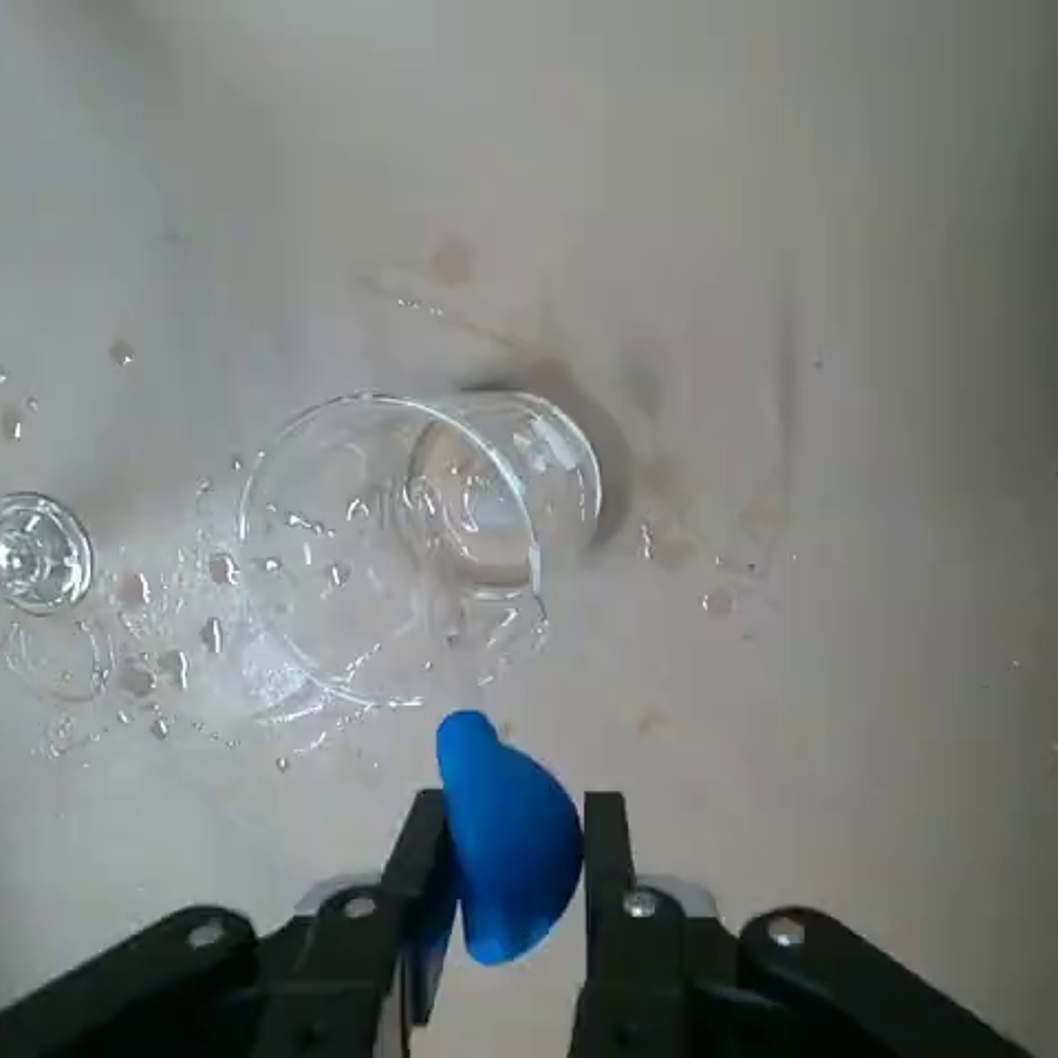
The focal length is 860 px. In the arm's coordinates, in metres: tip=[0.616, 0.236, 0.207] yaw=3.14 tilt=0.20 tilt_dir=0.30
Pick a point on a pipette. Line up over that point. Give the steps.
Pipette: pixel (505, 838)
Going straight down, the gripper lands at: (522, 831)
Error right in the picture ≈ 0.002 m
Error up in the picture ≈ 0.008 m
Picture right, in the arm's axes = (cos(yaw), sin(yaw)) = (cos(3.14), sin(3.14)) = (-1.000, 0.002)
Picture up, in the arm's axes = (-sin(yaw), cos(yaw)) = (-0.002, -1.000)
Move = error right × picture right + error up × picture up = 0.002 × (-1.000, 0.002) + 0.008 × (-0.002, -1.000) = (-0.002, -0.008) m
New position = tip + move = (0.616, 0.236) + (-0.002, -0.008) = (0.614, 0.228) m
Length of the move = √((-0.002)² + (-0.008)²) = 0.008 m
Lined up to begin with (within 0.02 m)? 0.008 < 0.02, so yes
